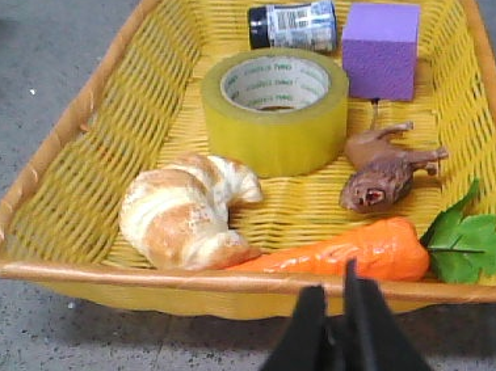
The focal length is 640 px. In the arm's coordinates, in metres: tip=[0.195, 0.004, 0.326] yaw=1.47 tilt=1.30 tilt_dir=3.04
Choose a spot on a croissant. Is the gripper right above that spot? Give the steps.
Croissant: pixel (189, 213)
Where the gripper would land: below the image
Error right in the image ~ -0.084 m
Error up in the image ~ 0.205 m
Image right, in the arm's axes = (cos(yaw), sin(yaw)) = (cos(1.47), sin(1.47)) = (0.101, 0.995)
Image up, in the arm's axes = (-sin(yaw), cos(yaw)) = (-0.995, 0.101)
Move = error right * image right + error up * image up = -0.084 * (0.101, 0.995) + 0.205 * (-0.995, 0.101) = (-0.212, -0.063) m
New position = tip + move = (0.195, 0.004) + (-0.212, -0.063) = (-0.017, -0.059) m
Length of the move = sqrt((-0.212)**2 + (-0.063)**2) = 0.221 m
Lined up (within 0.02 m)? 0.221 >= 0.02, so no
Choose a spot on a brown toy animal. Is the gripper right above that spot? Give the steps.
Brown toy animal: pixel (387, 173)
Where the gripper would land: below the image
Error right in the image ~ 0.033 m
Error up in the image ~ 0.259 m
Image right, in the arm's axes = (cos(yaw), sin(yaw)) = (cos(1.47), sin(1.47)) = (0.101, 0.995)
Image up, in the arm's axes = (-sin(yaw), cos(yaw)) = (-0.995, 0.101)
Move = error right * image right + error up * image up = 0.033 * (0.101, 0.995) + 0.259 * (-0.995, 0.101) = (-0.254, 0.059) m
New position = tip + move = (0.195, 0.004) + (-0.254, 0.059) = (-0.059, 0.063) m
Length of the move = sqrt((-0.254)**2 + 0.059**2) = 0.261 m
Lined up (within 0.02 m)? 0.261 >= 0.02, so no
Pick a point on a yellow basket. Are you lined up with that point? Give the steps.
Yellow basket: pixel (89, 113)
Where the gripper would land: below the image
Error right in the image ~ -0.172 m
Error up in the image ~ 0.308 m
Image right, in the arm's axes = (cos(yaw), sin(yaw)) = (cos(1.47), sin(1.47)) = (0.101, 0.995)
Image up, in the arm's axes = (-sin(yaw), cos(yaw)) = (-0.995, 0.101)
Move = error right * image right + error up * image up = -0.172 * (0.101, 0.995) + 0.308 * (-0.995, 0.101) = (-0.324, -0.140) m
New position = tip + move = (0.195, 0.004) + (-0.324, -0.140) = (-0.129, -0.136) m
Length of the move = sqrt((-0.324)**2 + (-0.140)**2) = 0.353 m
Lined up (within 0.02 m)? 0.353 >= 0.02, so no
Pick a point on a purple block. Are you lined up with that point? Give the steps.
Purple block: pixel (381, 50)
Where the gripper would land: below the image
Error right in the image ~ 0.037 m
Error up in the image ~ 0.393 m
Image right, in the arm's axes = (cos(yaw), sin(yaw)) = (cos(1.47), sin(1.47)) = (0.101, 0.995)
Image up, in the arm's axes = (-sin(yaw), cos(yaw)) = (-0.995, 0.101)
Move = error right * image right + error up * image up = 0.037 * (0.101, 0.995) + 0.393 * (-0.995, 0.101) = (-0.387, 0.077) m
New position = tip + move = (0.195, 0.004) + (-0.387, 0.077) = (-0.192, 0.081) m
Length of the move = sqrt((-0.387)**2 + 0.077**2) = 0.395 m
Lined up (within 0.02 m)? 0.395 >= 0.02, so no
